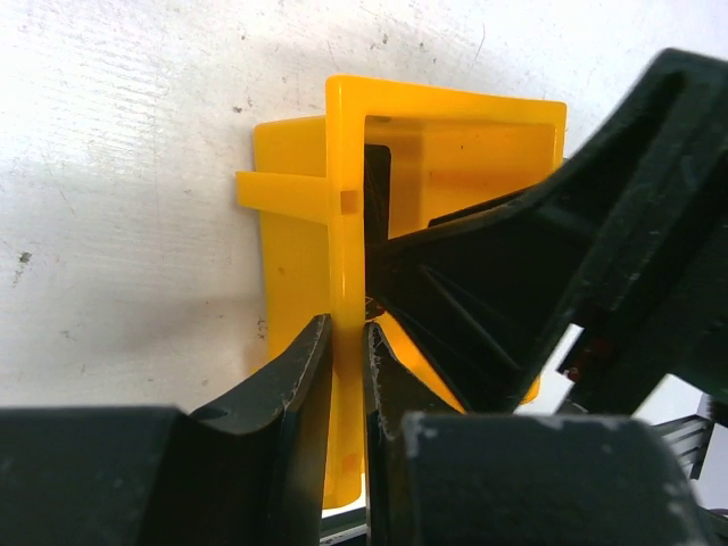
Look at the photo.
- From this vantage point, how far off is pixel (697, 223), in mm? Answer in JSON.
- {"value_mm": 95}
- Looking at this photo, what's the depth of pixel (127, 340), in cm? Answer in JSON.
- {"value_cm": 18.3}
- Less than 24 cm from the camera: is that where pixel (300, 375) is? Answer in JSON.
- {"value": true}
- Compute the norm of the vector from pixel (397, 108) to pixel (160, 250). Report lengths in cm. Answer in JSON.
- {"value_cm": 11.2}
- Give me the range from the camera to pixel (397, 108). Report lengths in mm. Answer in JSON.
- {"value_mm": 133}
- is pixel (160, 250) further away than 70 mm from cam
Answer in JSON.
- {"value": true}
